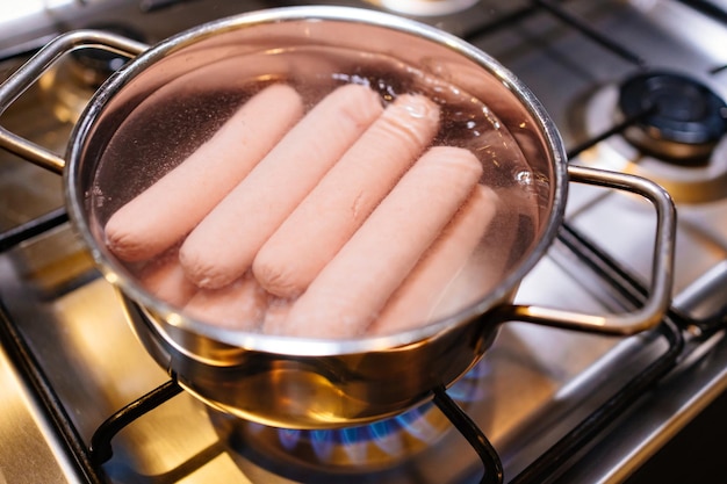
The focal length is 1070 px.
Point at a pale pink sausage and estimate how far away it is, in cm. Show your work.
Location: (384, 248)
Opposite edges: (306, 334), (470, 153)
Apparent size = sqrt((470 - 306)^2 + (334 - 153)^2) = 244 px
Actual size ≈ 10.2 cm
Distance from the camera = focal length * actual size / apparent size = 1070 * 10.2 / 244 = 44.7 cm
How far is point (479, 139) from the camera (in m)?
0.511
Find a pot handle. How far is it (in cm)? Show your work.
Location: (659, 265)
Opposite edges: (582, 330), (661, 188)
Apparent size = sqrt((661 - 582)^2 + (330 - 188)^2) = 162 px
Actual size ≈ 6.3 cm
Distance from the camera = focal length * actual size / apparent size = 1070 * 6.3 / 162 = 41.6 cm
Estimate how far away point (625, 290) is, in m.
0.540
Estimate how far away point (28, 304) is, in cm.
52.0
